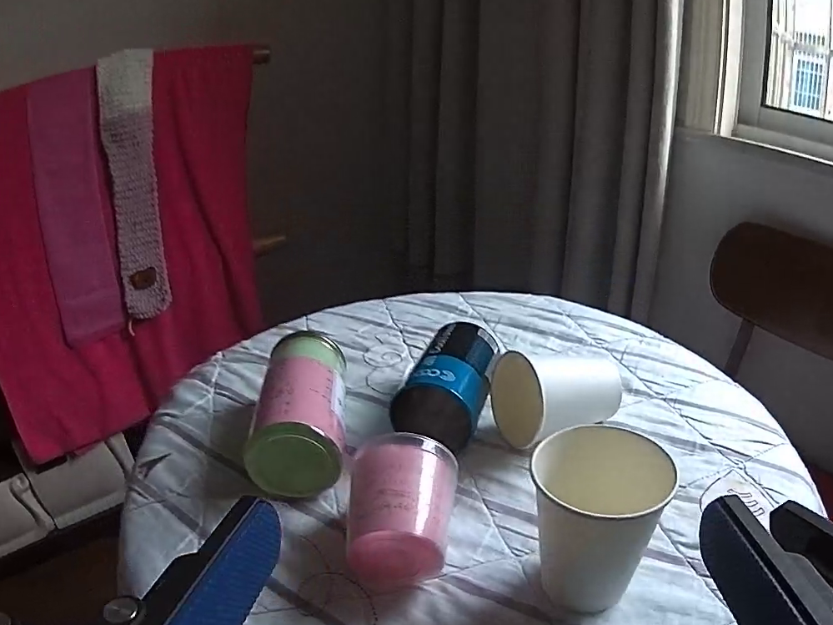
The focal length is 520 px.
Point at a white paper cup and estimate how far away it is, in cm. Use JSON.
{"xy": [606, 482], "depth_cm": 27.1}
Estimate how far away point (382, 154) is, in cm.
149.7
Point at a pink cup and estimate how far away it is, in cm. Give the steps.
Pixel: (403, 479)
Edges: (349, 507), (450, 517)
Size in the image = √((450 - 349)² + (517 - 507)²) = 101 px
Physical size ≈ 5.5 cm
Depth = focal length · physical size / size in the image = 520 · 5.5 / 101 = 28.3 cm
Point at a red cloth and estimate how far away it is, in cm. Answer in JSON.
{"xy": [69, 400], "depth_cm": 84.7}
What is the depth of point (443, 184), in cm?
127.9
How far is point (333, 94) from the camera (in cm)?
133.9
